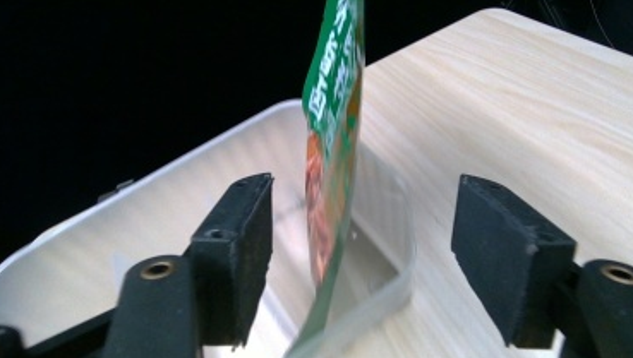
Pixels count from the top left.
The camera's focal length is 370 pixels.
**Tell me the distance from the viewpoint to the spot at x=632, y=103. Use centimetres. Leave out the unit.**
30.4

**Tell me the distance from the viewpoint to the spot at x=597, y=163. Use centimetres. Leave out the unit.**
27.7

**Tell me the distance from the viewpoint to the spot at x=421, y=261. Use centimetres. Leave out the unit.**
26.6

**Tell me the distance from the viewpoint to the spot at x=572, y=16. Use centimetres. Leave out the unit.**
112.2

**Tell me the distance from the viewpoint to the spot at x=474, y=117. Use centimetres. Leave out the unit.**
34.4

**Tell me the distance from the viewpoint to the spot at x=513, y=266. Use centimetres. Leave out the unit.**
7.4

